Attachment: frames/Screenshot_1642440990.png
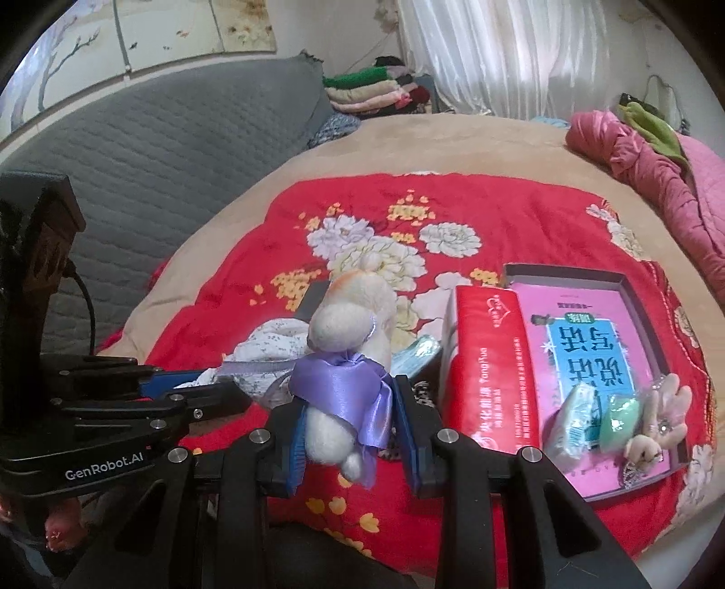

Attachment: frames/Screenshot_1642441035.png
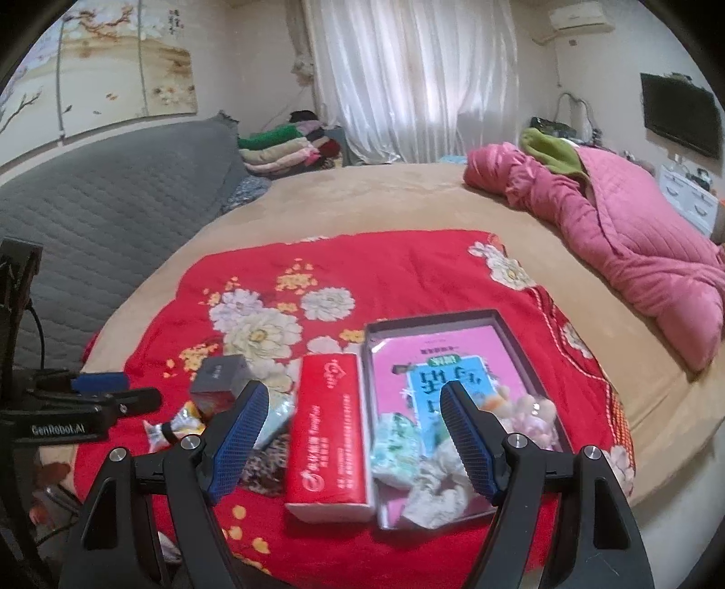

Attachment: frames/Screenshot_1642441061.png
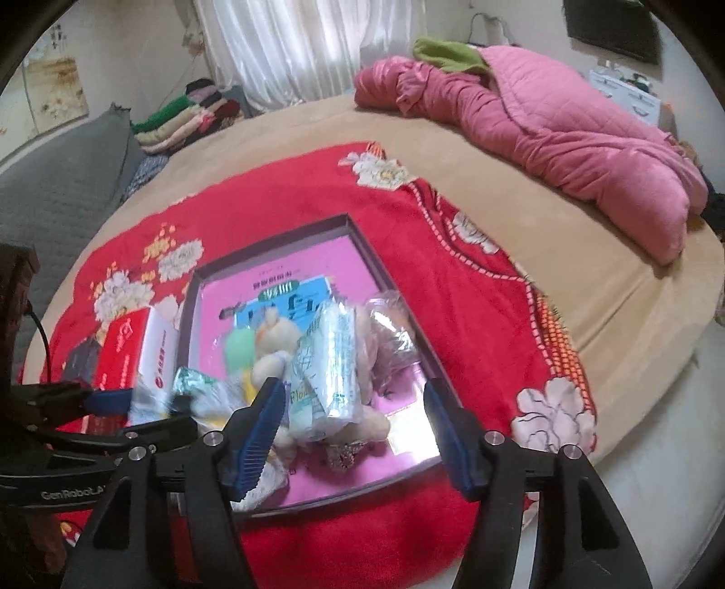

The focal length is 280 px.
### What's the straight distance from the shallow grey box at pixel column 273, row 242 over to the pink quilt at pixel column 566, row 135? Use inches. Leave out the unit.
21.2

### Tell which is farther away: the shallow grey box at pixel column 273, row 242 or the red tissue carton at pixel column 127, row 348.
shallow grey box

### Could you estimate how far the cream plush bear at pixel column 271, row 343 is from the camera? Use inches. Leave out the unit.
7.0

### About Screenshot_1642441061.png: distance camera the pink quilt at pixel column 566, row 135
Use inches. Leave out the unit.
12.8

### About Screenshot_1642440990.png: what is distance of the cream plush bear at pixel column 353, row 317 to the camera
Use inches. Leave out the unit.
4.1

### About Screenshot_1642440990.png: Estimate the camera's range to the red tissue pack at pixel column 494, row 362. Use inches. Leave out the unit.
7.6

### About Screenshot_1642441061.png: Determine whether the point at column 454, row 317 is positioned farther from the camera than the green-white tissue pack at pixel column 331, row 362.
yes

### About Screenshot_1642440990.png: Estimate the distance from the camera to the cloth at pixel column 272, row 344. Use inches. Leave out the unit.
5.7

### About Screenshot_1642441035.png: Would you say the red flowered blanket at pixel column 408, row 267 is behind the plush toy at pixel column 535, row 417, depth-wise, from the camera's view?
yes

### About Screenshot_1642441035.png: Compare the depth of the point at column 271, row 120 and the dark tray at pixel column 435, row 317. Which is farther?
point at column 271, row 120

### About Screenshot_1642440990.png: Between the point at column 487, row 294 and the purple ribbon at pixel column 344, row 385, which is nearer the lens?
purple ribbon at pixel column 344, row 385

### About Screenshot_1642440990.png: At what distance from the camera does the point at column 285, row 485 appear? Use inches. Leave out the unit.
2.4

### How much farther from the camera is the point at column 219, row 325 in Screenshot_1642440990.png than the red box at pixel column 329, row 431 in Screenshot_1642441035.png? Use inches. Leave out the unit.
6.2

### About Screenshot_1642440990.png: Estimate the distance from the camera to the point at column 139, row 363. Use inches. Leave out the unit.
14.8

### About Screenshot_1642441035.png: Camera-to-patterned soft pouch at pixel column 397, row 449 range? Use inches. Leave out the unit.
9.9

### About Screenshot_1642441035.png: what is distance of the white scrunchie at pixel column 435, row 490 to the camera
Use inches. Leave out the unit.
8.7

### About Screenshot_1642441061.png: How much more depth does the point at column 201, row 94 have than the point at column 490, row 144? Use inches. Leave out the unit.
38.5

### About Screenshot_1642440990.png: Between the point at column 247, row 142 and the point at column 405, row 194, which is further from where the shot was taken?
point at column 247, row 142

